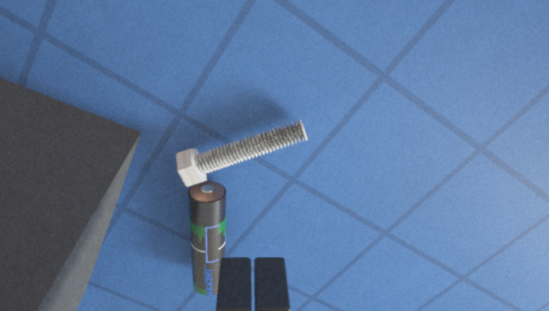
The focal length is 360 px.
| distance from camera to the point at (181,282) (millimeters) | 167 |
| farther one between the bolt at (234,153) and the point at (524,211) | point at (524,211) |
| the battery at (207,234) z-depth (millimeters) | 134 |
